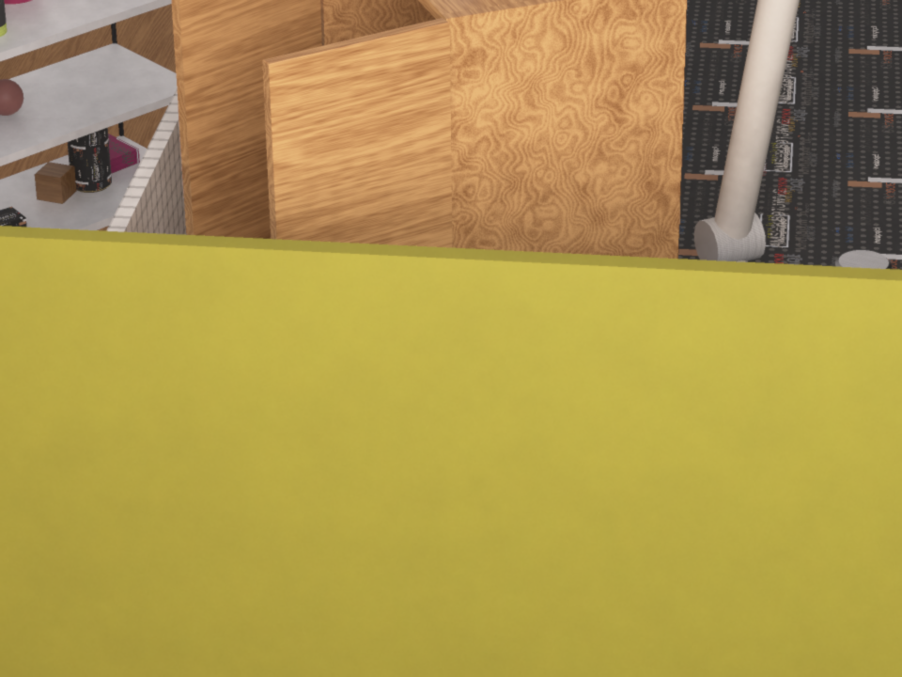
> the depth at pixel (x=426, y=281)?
about 2.49m
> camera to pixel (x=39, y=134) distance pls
about 4.37m
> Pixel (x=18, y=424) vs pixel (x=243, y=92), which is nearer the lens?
pixel (x=18, y=424)
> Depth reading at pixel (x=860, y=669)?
about 2.64m
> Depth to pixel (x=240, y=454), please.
about 2.60m
